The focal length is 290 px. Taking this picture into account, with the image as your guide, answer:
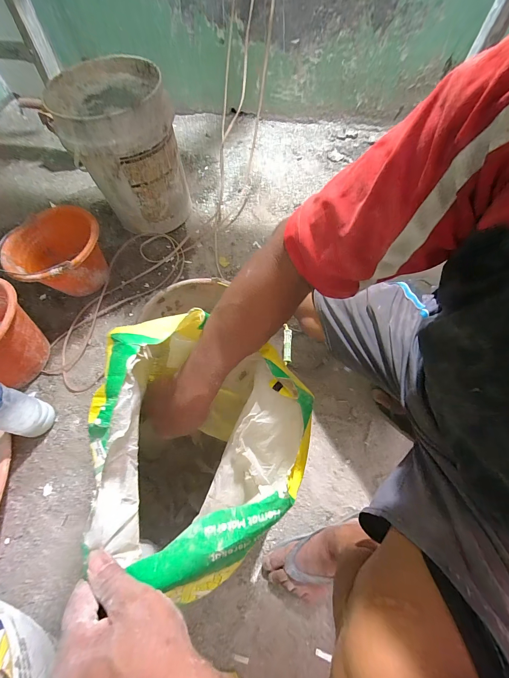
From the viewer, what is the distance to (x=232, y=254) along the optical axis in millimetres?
947

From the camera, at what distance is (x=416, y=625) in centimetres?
23.2

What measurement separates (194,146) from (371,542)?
56.53 inches

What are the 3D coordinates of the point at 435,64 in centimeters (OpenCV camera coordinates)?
(61.0, -92.7, 96.7)

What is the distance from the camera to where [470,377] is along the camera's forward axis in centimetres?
23.5

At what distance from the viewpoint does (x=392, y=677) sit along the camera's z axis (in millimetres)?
211

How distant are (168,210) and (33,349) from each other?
1.848 ft

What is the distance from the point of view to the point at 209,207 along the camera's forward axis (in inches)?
41.07

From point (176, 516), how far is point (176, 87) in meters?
1.531

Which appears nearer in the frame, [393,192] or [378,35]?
[393,192]

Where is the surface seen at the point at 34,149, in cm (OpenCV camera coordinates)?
(-92.3, -79.3, 120.2)

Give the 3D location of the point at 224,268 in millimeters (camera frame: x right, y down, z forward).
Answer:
(-97, -228, 926)

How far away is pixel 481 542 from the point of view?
280 mm

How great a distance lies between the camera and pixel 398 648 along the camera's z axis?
0.735 ft

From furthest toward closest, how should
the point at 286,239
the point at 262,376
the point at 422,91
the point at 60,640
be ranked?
1. the point at 422,91
2. the point at 60,640
3. the point at 262,376
4. the point at 286,239

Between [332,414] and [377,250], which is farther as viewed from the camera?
[332,414]

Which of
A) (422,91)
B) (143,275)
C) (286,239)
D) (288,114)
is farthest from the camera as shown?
(288,114)

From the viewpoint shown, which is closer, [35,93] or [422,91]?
[422,91]

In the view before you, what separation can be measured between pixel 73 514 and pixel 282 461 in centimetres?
58.9

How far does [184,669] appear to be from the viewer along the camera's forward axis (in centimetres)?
18.6

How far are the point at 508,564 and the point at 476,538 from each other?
2.9 centimetres

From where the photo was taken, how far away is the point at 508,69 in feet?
0.452

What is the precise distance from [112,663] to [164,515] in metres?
0.382
